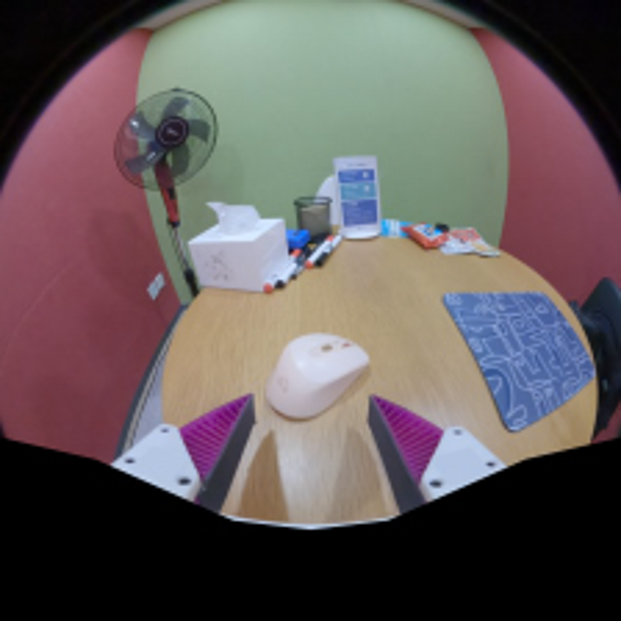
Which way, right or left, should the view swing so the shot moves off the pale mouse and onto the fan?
left

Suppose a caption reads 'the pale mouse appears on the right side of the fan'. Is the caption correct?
yes

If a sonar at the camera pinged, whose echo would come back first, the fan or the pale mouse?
the pale mouse

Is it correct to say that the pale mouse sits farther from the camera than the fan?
no

